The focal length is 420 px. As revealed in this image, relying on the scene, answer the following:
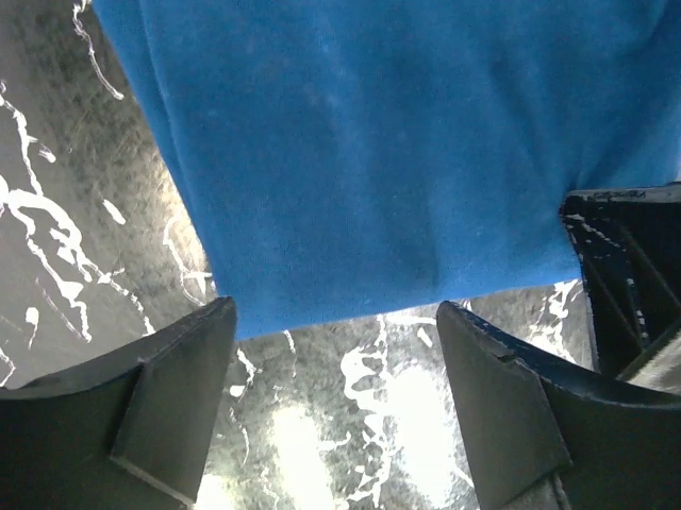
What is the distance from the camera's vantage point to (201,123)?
141 mm

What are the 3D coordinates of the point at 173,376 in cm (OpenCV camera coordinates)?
(-3.9, 2.8, 9.6)

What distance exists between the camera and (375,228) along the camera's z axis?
162 mm

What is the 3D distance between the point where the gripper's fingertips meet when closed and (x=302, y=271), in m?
0.026

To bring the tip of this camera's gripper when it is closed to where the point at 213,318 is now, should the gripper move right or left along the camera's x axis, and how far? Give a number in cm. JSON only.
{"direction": "left", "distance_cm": 3.7}

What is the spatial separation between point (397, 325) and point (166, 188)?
112 millimetres

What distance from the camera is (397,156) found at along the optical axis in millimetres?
152

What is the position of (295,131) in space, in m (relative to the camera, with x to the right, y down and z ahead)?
(-0.016, -0.045, 0.146)

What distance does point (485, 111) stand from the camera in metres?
0.148

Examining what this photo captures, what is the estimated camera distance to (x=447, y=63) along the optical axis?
0.140 meters

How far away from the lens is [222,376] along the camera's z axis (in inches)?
5.37

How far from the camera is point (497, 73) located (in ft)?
0.468

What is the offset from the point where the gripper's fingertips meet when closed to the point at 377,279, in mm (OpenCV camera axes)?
(16, -11, 21)

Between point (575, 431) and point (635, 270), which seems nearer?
point (575, 431)

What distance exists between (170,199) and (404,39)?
10.1cm

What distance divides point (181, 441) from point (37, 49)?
0.130m

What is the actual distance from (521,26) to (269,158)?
96mm

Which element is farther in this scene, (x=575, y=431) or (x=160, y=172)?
(x=160, y=172)

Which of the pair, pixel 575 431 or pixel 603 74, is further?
pixel 603 74

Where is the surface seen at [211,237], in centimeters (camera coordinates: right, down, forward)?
(-5.0, -0.8, 15.8)

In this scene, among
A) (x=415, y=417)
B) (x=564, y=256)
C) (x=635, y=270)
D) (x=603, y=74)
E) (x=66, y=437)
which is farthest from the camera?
(x=415, y=417)

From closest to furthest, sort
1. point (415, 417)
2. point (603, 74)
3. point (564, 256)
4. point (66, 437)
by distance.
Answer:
1. point (66, 437)
2. point (603, 74)
3. point (564, 256)
4. point (415, 417)

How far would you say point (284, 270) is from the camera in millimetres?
165

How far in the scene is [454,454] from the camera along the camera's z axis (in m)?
0.224

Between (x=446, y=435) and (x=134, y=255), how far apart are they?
0.573 ft

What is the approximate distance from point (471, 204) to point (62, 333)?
175mm

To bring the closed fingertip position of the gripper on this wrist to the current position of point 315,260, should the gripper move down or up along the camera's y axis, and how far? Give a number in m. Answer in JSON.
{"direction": "up", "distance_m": 0.019}
